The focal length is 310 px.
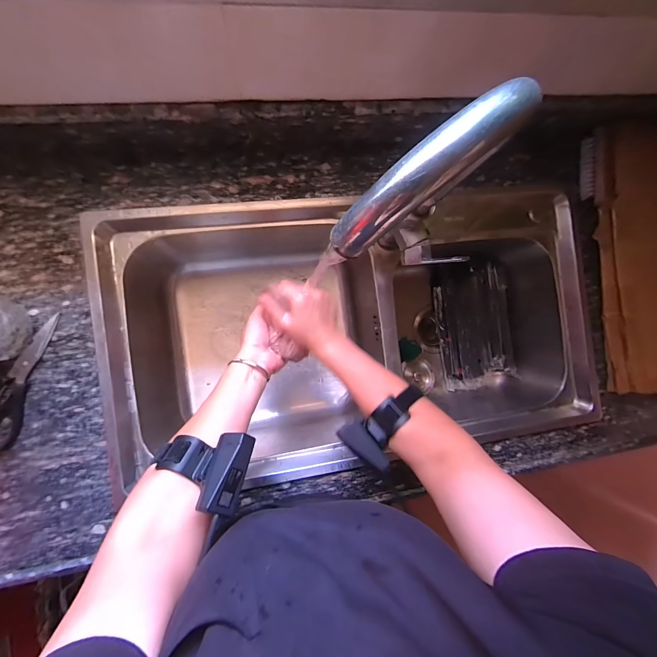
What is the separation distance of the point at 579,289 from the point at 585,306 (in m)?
0.035

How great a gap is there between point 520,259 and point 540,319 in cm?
13.4

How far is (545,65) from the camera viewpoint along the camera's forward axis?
0.596 metres

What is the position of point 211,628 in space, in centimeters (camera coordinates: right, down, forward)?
(-6.6, 16.8, 17.4)

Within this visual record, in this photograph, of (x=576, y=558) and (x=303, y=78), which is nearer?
(x=576, y=558)

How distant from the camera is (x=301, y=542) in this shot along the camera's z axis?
0.796 feet

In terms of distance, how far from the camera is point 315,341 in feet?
1.364

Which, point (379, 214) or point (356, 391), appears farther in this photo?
point (356, 391)

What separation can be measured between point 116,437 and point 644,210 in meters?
0.850

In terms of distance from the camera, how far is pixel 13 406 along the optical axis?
42.6 cm

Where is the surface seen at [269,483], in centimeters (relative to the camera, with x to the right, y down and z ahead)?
(-9.1, 23.8, 47.4)

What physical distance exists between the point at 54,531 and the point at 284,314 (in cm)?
44.4

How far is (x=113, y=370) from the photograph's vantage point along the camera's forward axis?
17.53 inches

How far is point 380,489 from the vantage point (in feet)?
1.662

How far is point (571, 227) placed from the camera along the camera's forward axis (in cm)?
56.0

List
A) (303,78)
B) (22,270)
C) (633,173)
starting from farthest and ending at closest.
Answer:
1. (633,173)
2. (22,270)
3. (303,78)

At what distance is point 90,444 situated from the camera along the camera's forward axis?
1.450 ft

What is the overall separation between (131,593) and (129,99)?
499 mm

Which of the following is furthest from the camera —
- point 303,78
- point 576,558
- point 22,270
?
point 22,270

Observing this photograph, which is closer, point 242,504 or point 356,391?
point 356,391

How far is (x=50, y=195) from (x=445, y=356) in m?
0.752

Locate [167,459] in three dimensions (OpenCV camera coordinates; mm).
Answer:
(-152, 124, 293)

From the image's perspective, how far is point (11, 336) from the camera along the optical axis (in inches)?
15.79
